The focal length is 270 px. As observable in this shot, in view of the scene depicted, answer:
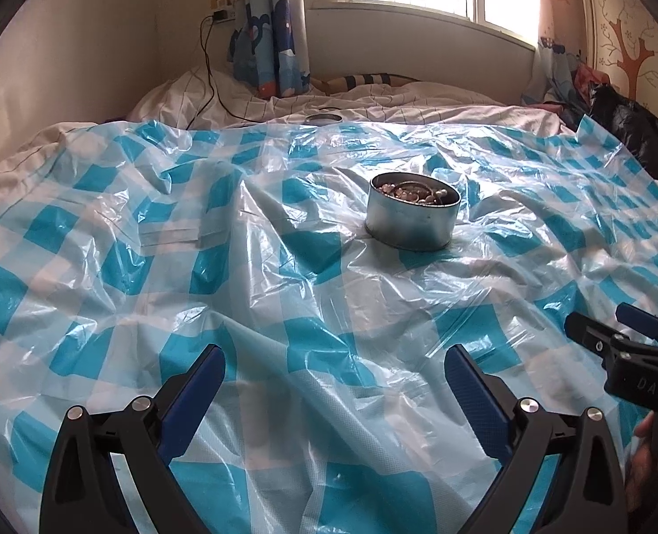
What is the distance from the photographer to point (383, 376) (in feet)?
0.492

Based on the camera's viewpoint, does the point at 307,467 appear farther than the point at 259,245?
No

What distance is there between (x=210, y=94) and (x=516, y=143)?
838 millimetres

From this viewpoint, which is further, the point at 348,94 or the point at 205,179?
the point at 348,94

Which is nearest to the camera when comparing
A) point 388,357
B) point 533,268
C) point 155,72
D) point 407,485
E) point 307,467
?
point 407,485

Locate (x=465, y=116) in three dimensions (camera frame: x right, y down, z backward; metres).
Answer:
(0.394, -0.439, -0.633)

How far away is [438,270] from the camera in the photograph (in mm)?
217

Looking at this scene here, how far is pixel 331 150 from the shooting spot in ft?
1.575

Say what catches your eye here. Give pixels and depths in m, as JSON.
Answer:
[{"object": "patterned curtain", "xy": [271, 40], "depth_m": 0.633}, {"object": "flat round lid", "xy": [323, 118], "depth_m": 0.666}, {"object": "checked plastic sheet", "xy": [291, 293], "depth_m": 0.202}]

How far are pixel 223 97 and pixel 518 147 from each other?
2.734ft

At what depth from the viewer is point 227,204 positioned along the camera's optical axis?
0.285m

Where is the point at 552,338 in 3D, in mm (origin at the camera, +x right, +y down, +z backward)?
(175, 55, -155)

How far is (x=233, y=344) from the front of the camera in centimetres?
17.3

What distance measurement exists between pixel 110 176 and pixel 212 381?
33.8 centimetres

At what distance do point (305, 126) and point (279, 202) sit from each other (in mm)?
420

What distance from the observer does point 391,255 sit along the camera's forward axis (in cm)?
23.7

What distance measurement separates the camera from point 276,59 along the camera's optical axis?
68.2cm

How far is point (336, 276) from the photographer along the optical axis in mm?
226
